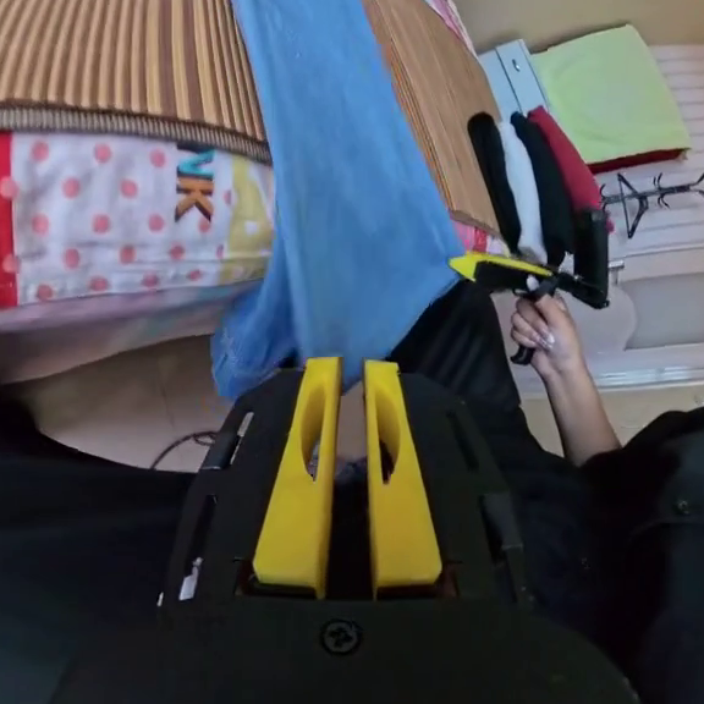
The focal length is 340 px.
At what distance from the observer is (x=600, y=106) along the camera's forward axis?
60.84 inches

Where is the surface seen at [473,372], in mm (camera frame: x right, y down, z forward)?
(187, 30, 514)

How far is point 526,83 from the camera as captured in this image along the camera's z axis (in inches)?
65.07

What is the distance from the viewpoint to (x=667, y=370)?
76.46 inches

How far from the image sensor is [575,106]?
5.373 feet

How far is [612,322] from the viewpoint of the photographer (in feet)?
6.810

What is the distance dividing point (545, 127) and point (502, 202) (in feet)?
0.903

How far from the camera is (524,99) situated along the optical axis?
1695mm

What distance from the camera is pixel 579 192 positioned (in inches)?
26.61

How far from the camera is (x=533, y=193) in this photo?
2.336 feet

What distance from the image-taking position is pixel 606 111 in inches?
60.47

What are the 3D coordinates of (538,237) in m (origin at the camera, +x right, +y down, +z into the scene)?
(0.439, -0.275, 0.726)

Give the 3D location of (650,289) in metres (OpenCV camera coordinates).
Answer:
(2.084, -0.468, 1.853)
